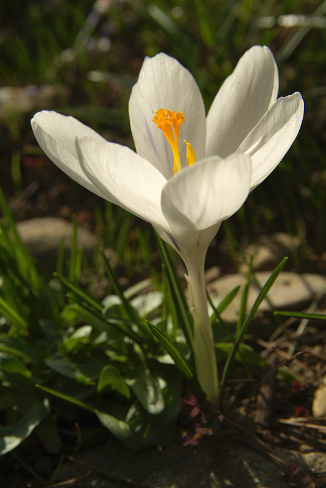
what depth is the narrow green leaf located at (248, 322) at
Measure in centimeters.
23.0 centimeters
Quick one: depth of the white flower stem located at (202, 330), in centimeters?
22.7 centimeters
what is distance of the surface at (315, 330) to the camera
Measure in centimeters.
29.6 centimeters
does the white crocus flower sit closer to the lens than the stone located at (52, 239) does
yes
